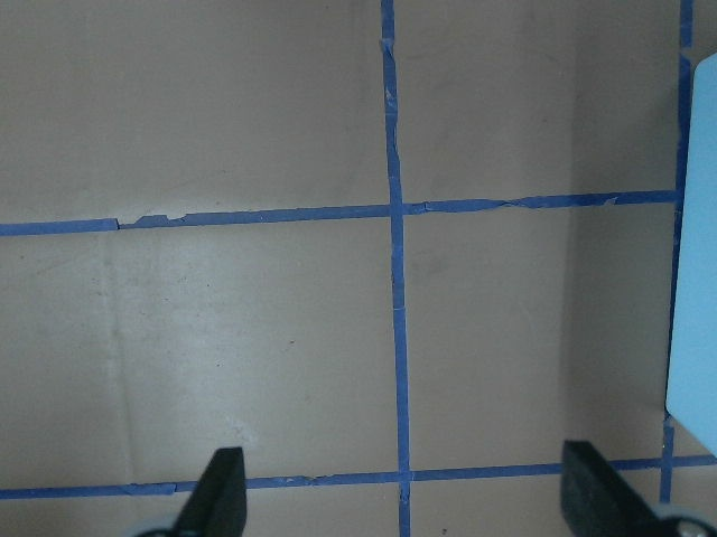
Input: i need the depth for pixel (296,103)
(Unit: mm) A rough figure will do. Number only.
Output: 418
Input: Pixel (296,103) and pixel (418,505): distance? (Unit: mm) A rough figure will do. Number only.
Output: 369
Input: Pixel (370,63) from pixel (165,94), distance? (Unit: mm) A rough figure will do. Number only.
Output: 166
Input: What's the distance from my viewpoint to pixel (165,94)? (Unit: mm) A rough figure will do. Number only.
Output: 416
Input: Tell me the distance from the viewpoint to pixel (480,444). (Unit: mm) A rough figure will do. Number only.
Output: 466
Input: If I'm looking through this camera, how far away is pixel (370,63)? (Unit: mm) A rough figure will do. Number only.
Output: 414
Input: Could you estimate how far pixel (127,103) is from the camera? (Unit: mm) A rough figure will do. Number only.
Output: 417
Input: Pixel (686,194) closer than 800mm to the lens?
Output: yes
